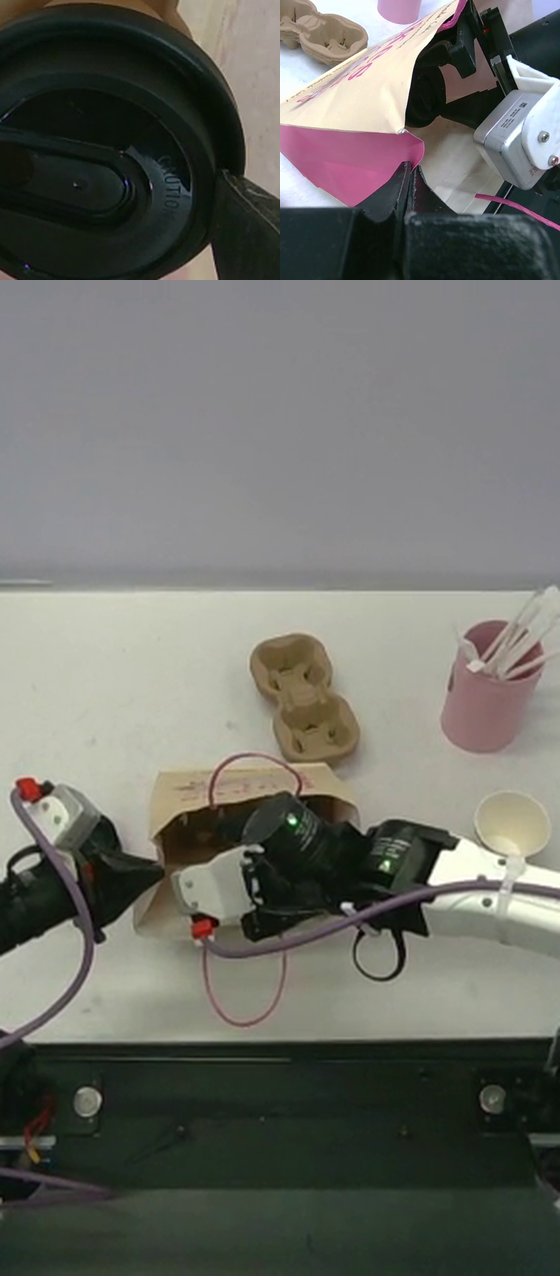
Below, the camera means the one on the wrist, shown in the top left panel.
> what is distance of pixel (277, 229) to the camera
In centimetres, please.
Estimated at 9.9 cm.
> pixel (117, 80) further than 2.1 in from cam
Yes.
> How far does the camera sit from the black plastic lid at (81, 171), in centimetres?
Somewhere near 13.6 cm.
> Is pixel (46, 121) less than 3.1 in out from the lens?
No.
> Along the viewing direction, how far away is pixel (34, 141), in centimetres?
Somewhere near 13.1 cm.
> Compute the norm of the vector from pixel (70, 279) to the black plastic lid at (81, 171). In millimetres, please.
That's roughly 33 mm.
